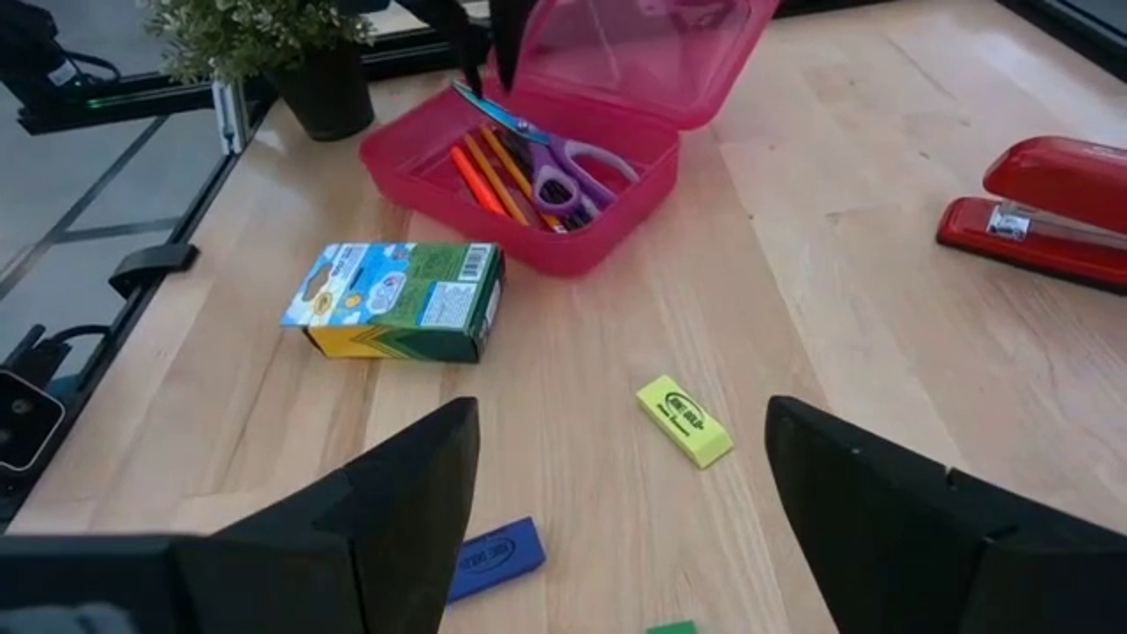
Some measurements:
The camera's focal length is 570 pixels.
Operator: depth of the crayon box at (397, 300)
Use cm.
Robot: About 32.3 cm.
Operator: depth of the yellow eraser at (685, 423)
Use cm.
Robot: About 27.1 cm.
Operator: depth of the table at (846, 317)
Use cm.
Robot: About 30.7 cm.
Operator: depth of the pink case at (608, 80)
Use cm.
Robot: About 44.6 cm.
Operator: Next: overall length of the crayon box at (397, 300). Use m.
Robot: Approximately 0.123 m.
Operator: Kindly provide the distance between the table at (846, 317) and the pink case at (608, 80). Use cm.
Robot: I get 26.0 cm.
